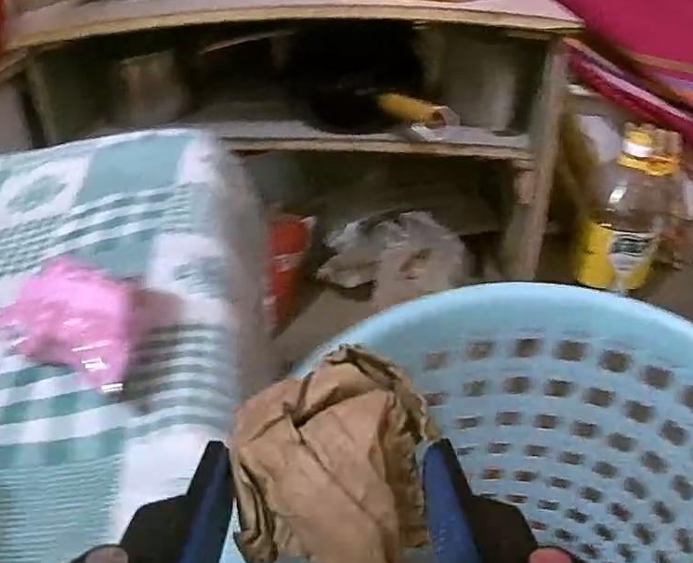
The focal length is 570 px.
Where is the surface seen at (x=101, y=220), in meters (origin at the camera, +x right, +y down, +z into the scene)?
(-0.162, -0.042, 0.355)

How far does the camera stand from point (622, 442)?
27.5cm

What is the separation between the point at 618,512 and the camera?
0.954 ft

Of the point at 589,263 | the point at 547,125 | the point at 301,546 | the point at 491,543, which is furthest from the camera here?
the point at 589,263

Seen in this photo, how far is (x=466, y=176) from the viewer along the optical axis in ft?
3.496

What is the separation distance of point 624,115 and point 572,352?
101.0cm

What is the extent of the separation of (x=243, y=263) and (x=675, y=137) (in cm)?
103.1

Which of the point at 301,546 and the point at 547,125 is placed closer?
the point at 301,546

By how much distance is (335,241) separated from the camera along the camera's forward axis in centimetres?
93.6

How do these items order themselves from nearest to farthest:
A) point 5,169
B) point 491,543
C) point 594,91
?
point 491,543 < point 5,169 < point 594,91

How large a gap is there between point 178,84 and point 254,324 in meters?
0.661

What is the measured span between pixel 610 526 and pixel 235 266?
0.912 feet

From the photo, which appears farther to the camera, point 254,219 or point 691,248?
point 691,248

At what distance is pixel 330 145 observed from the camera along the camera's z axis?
0.785 metres

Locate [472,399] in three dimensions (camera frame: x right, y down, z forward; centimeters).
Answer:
(6.4, 5.9, 28.1)

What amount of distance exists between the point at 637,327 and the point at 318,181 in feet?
2.797

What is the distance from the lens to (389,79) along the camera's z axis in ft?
2.508

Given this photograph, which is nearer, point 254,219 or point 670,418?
point 670,418

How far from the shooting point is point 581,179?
1.012 meters

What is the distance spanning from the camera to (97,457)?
0.679 ft

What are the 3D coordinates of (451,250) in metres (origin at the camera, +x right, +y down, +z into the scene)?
(0.170, -0.051, 0.920)

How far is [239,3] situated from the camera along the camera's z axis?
2.169 ft

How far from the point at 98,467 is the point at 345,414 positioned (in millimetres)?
138
